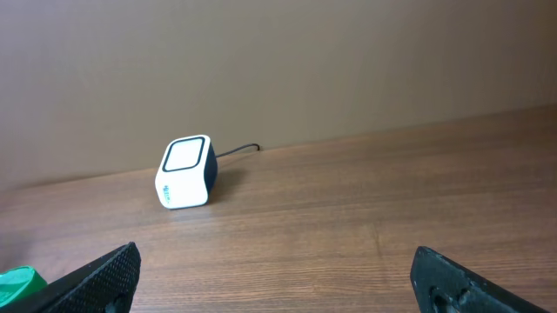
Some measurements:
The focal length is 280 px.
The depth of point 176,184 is 47.1 cm.
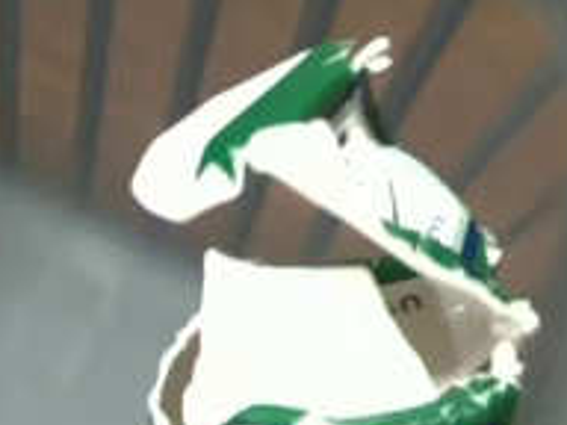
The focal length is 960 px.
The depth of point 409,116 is 30.2 cm.
